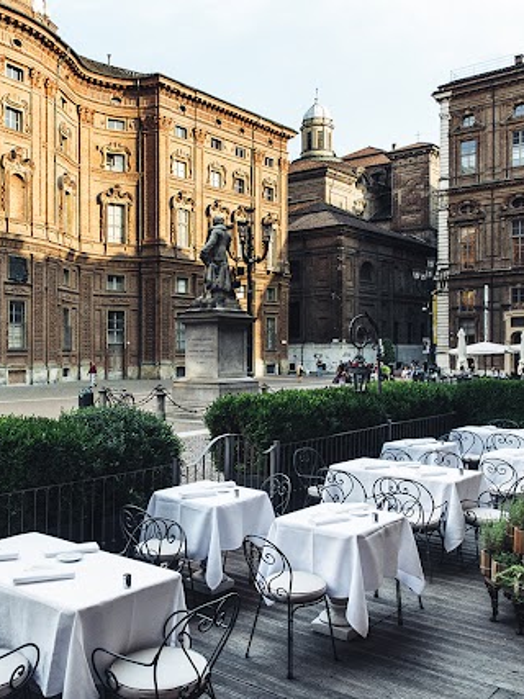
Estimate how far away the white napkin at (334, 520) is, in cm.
665.6
